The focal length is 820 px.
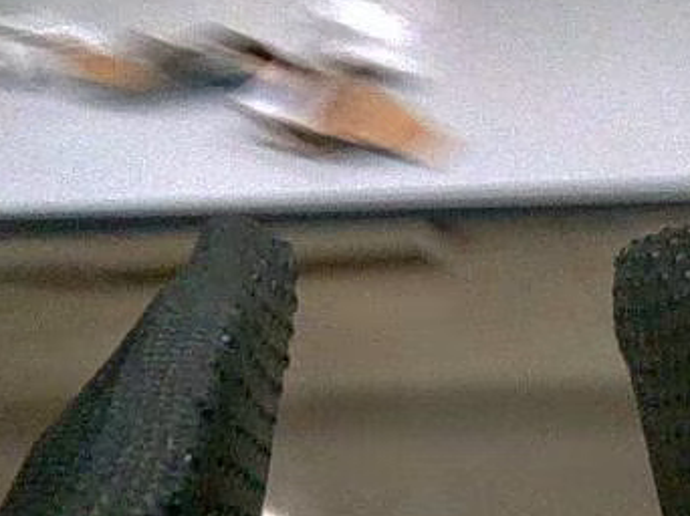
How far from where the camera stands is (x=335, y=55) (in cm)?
65.1

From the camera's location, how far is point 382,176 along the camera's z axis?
0.453 m

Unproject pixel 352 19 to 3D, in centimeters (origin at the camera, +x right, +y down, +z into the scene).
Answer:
(0.7, -22.0, 73.7)

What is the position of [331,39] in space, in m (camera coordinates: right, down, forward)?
(-0.011, -0.194, 0.713)

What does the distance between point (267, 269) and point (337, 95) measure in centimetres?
44.3

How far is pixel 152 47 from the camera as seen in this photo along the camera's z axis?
2.034ft

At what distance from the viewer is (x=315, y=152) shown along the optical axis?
48.4 centimetres

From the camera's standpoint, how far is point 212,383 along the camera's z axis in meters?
0.071

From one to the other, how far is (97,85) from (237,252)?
22.04 inches

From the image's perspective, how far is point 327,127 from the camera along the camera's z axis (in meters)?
0.483

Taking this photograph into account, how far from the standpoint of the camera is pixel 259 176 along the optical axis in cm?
46.4

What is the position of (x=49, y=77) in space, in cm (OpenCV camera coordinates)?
(-23.6, -14.5, 66.1)

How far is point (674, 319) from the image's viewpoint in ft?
0.287

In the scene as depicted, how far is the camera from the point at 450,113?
53.4cm
